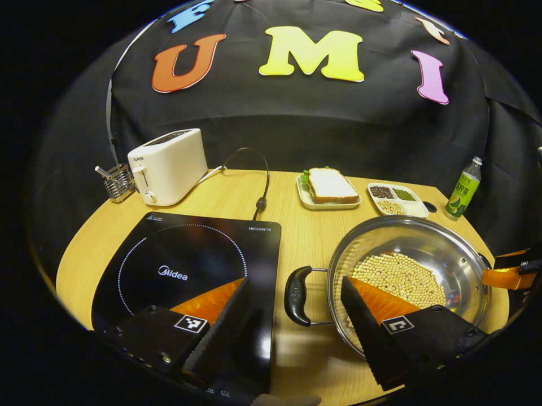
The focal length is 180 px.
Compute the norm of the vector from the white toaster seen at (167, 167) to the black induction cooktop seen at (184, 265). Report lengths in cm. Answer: Estimated: 24.9 cm.
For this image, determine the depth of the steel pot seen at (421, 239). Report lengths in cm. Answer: Somewhere near 21.5 cm.
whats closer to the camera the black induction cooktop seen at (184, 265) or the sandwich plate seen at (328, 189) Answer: The black induction cooktop, by the look of it.
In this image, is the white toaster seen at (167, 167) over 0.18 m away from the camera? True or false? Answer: true
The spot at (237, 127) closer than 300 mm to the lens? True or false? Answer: false
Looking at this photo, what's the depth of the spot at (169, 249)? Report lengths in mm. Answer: That's 217 mm.
